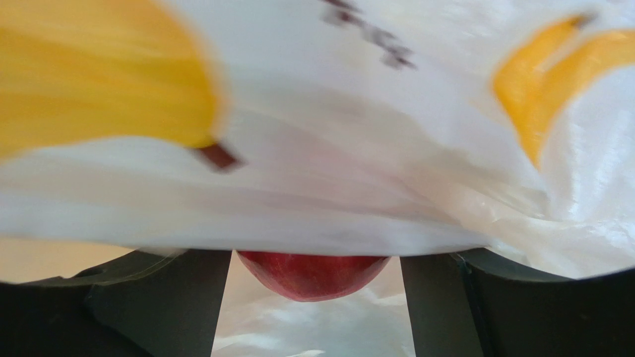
Question: the depth at the point at (556, 207)?
Answer: 0.260 meters

Question: the depth at the point at (395, 58)?
Answer: 0.241 meters

Question: the depth at the point at (433, 282)?
Answer: 0.097 meters

